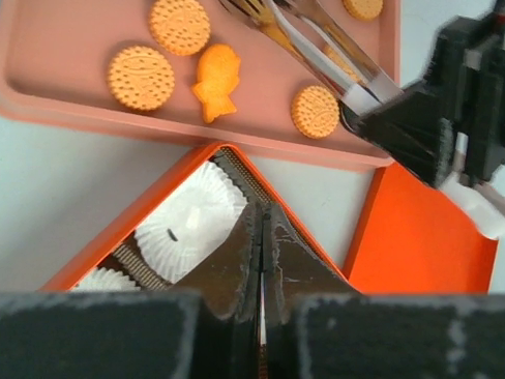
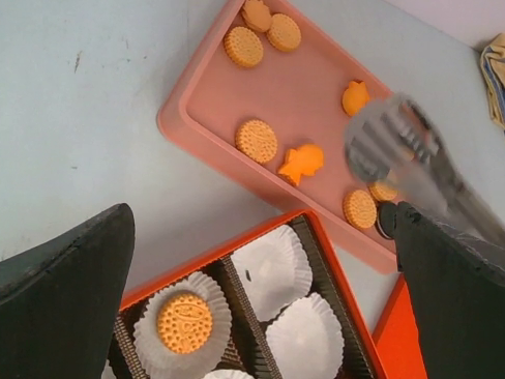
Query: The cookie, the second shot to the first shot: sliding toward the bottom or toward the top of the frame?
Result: toward the top
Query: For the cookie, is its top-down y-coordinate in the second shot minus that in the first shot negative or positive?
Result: positive
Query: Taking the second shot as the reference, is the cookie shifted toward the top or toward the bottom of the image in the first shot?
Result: toward the top
